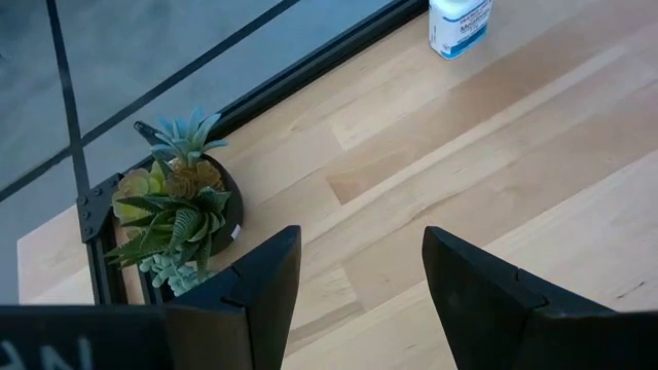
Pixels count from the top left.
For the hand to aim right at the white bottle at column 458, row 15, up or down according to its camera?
up
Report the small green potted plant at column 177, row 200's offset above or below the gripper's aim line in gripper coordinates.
down: 3.9 cm
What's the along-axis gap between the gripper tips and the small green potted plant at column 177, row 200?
13.4 cm
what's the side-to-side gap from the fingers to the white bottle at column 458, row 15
right: 9.9 cm
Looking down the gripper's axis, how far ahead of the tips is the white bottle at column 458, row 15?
22.7 cm
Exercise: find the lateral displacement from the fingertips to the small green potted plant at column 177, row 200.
left: 12.7 cm
